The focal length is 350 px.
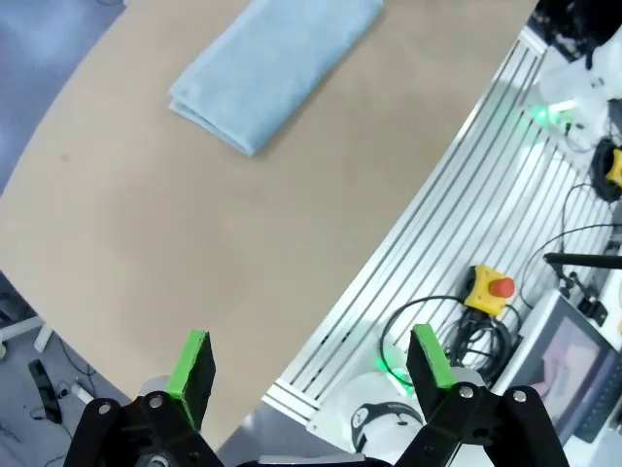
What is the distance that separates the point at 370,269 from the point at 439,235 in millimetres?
152

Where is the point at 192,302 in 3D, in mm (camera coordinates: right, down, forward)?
(-173, 90, 499)

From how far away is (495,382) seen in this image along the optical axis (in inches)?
25.46

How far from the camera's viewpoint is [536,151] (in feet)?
2.166

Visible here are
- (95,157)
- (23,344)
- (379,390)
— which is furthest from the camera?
(23,344)

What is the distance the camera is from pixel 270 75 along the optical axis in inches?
19.36

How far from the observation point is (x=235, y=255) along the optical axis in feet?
1.641

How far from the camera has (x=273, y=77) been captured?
1.614 feet

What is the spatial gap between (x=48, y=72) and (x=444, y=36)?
1.835 metres

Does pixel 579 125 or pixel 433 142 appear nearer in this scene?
pixel 433 142

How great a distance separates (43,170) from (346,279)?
54.5 cm

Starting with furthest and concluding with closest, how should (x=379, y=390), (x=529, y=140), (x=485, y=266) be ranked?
(x=529, y=140), (x=485, y=266), (x=379, y=390)

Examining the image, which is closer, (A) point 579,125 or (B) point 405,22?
(B) point 405,22

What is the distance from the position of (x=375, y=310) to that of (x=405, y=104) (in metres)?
0.373

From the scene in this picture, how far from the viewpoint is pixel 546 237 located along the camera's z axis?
0.671 meters

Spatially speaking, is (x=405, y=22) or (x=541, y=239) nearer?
(x=405, y=22)

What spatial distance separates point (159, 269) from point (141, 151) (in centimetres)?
18.4

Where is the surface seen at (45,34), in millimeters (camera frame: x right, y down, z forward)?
(-1451, -1130, 1284)

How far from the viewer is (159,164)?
0.490 m

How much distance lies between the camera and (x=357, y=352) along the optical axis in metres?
0.653

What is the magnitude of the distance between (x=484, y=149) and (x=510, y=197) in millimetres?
116

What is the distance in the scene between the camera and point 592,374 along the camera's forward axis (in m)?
0.622

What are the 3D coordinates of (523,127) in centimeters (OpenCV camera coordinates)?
(47.3, -25.0, 65.6)
